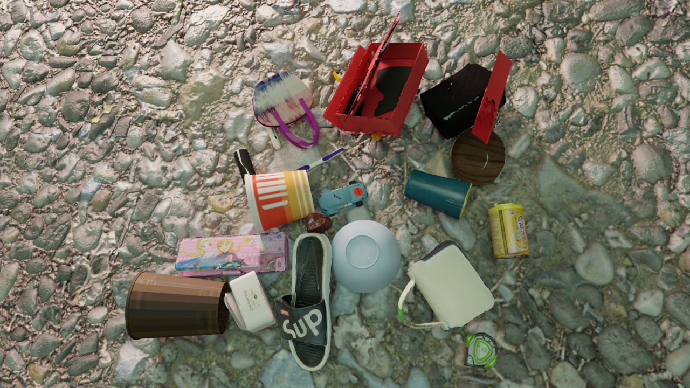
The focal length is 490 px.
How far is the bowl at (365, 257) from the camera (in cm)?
98.2
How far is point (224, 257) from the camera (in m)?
0.985
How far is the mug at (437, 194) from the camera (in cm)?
99.9
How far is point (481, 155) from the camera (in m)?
1.000
